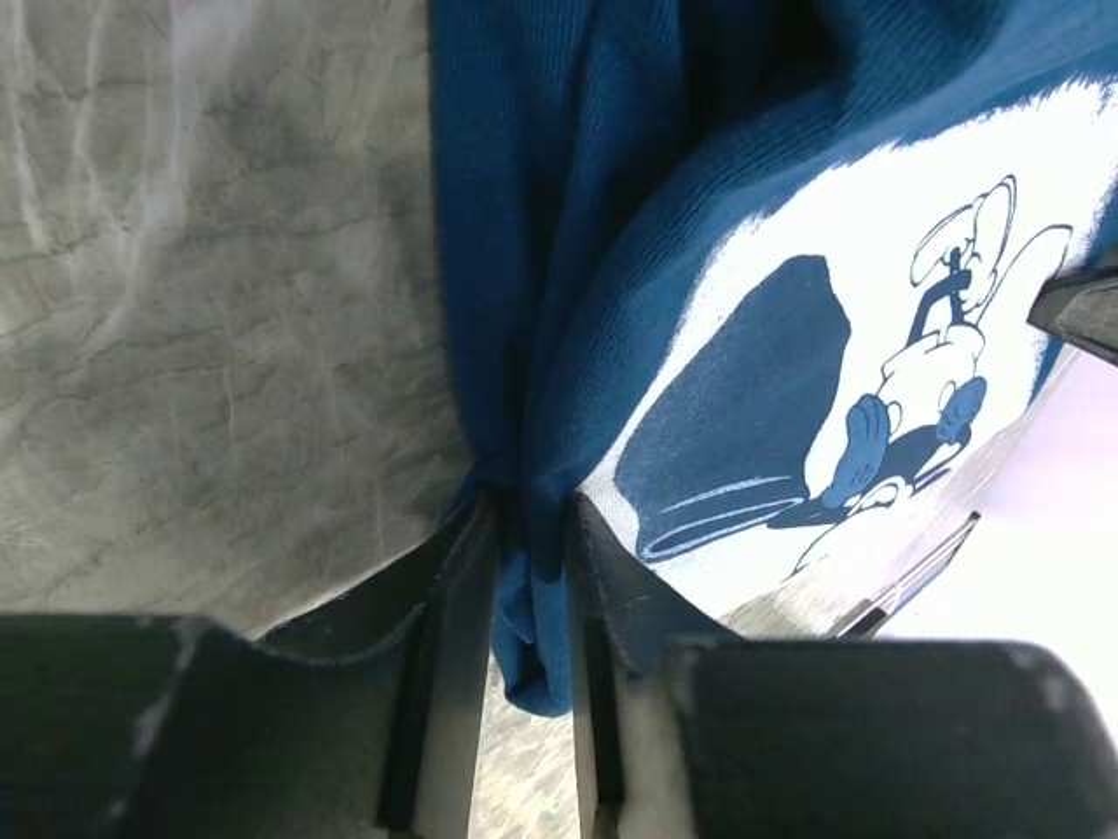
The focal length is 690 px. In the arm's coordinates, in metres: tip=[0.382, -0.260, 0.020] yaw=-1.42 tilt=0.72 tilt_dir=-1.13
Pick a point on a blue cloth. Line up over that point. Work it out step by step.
Blue cloth: pixel (612, 131)
Going straight down, the gripper lands at: (529, 505)
Gap right in the image ≈ 0.013 m
Gap up in the image ≈ 0.077 m
Image right, in the arm's axes = (cos(yaw), sin(yaw)) = (cos(-1.42), sin(-1.42)) = (0.150, -0.989)
Image up, in the arm's axes = (-sin(yaw), cos(yaw)) = (0.989, 0.150)
Move = gap right × image right + gap up × image up = 0.013 × (0.150, -0.989) + 0.077 × (0.989, 0.150) = (0.078, -0.001) m
Target = tip + move = (0.382, -0.260) + (0.078, -0.001) = (0.460, -0.261) m
Distance to move = √(0.078² + (-0.001)²) = 0.078 m
Lined up before moving (within 0.02 m)? 0.078 ≥ 0.02, so no
